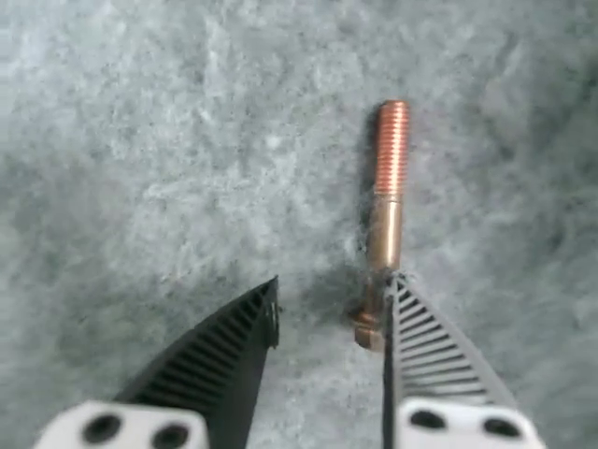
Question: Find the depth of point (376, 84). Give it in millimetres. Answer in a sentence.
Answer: Point (376, 84) has a depth from the camera of 124mm.

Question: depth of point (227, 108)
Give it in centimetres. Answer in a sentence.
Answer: In this image, the depth of point (227, 108) is roughly 13.0cm.

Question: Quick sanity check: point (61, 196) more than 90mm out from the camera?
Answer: yes

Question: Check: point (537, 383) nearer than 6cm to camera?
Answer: no

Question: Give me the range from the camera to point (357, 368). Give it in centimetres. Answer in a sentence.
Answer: In camera coordinates, point (357, 368) has a depth of 13.8cm.

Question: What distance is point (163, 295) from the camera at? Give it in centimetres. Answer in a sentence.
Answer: Point (163, 295) is at a depth of 14.3cm.

